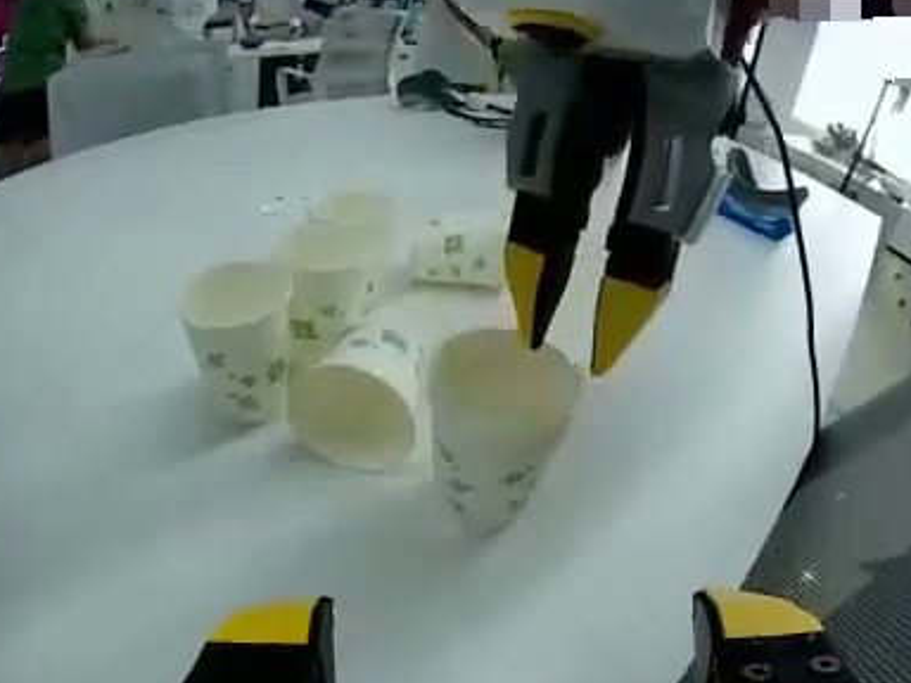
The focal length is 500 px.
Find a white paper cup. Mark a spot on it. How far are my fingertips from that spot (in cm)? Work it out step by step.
Where the fingertips would meet: pixel (500, 557), depth ≈ 12.4 cm
White paper cup: pixel (352, 409), depth ≈ 25.9 cm
Forward = object depth - fingertip depth = 25.9 - 12.4 = 13.5 cm
Right of the fingertips ≈ -8.2 cm
Down from the fingertips ≈ -2.7 cm
Distance = √(forward² + right² + down²) = √(13.5² + (-8.2)² + (-2.7)²) = 16.0 cm
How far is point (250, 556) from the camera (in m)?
0.223
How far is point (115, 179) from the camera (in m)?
0.564
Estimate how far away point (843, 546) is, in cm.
27.9
